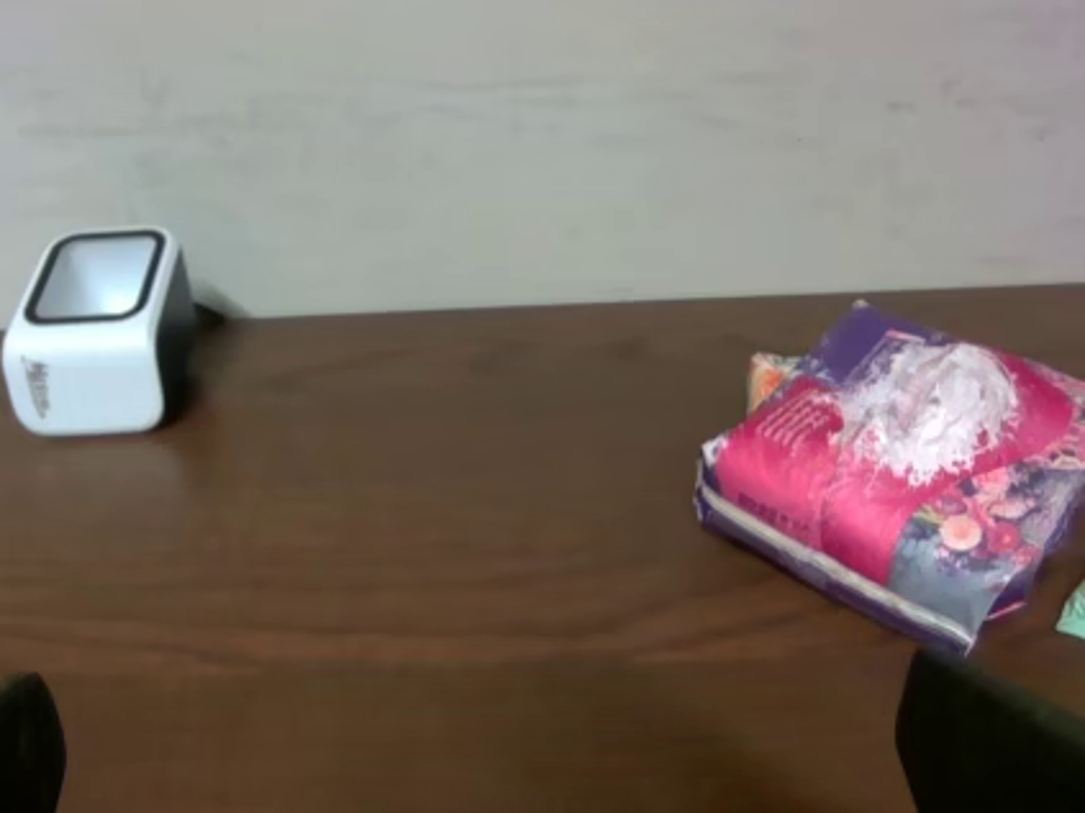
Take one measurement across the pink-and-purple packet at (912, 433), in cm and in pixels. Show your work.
Physical size ≈ 11.8 cm
Opposite edges: (838, 599), (954, 342)
Size in pixels = √((954 − 838)² + (599 − 342)²) = 282 px
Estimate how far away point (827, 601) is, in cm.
33.9
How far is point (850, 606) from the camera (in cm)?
33.3
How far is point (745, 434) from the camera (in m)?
0.345
